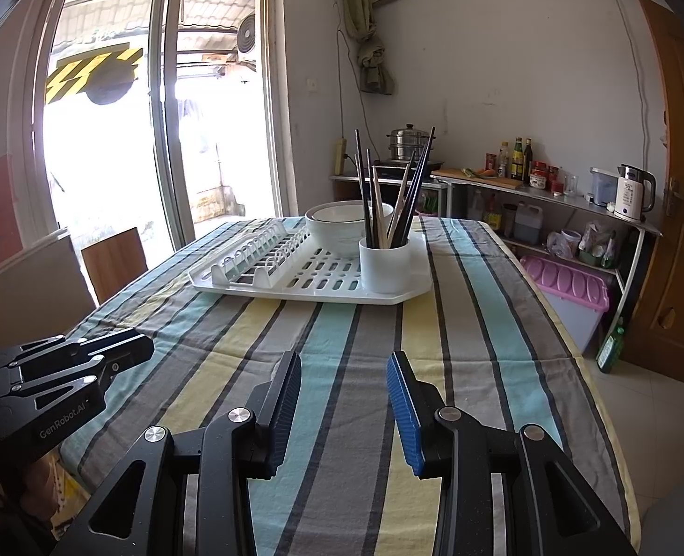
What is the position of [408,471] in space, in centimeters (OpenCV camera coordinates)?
(4.9, 13.9, 17.0)

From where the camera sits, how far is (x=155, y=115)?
37.98 inches

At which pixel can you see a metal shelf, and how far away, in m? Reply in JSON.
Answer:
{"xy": [554, 198], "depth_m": 0.988}

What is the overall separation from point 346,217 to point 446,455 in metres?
0.504

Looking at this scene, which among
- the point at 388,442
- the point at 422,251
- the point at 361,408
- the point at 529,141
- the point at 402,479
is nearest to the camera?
the point at 402,479

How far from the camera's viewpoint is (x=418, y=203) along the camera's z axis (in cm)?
148.7

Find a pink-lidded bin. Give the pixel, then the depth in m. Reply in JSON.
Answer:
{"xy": [568, 292], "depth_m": 1.026}

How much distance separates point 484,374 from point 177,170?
1400 mm

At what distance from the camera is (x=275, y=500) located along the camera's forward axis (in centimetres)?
15.1

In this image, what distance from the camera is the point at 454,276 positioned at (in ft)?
1.415

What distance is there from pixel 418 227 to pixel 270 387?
0.614 m

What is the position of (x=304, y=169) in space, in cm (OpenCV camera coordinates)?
(-21.4, -62.8, 157.1)

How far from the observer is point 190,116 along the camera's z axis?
229.0cm

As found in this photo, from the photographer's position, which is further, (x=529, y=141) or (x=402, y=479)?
(x=529, y=141)

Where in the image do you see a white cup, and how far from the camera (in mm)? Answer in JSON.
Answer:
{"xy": [384, 263], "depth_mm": 357}

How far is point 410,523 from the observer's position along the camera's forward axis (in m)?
0.132

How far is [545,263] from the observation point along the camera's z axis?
1289 mm

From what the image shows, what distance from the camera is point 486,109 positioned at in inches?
53.63

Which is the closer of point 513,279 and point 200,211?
point 513,279

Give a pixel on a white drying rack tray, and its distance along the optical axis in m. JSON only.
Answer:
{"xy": [298, 292], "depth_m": 0.396}

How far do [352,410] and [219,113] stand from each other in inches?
126.64
